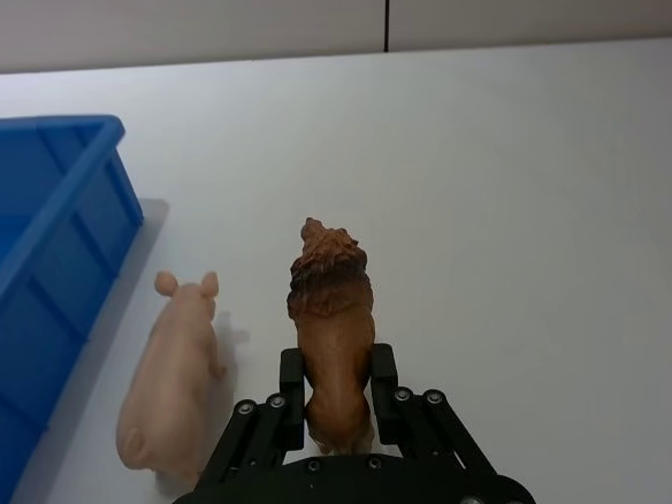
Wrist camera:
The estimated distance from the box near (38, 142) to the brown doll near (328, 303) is 23.3 cm.
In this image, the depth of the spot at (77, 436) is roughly 21.0 cm.
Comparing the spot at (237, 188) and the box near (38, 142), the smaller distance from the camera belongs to the box near (38, 142).
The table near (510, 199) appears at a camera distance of 31.6 cm.
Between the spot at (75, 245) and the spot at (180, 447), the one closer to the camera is the spot at (180, 447).
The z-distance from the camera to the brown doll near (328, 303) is 16.3 cm.
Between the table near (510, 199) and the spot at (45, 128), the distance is 30.5 cm.
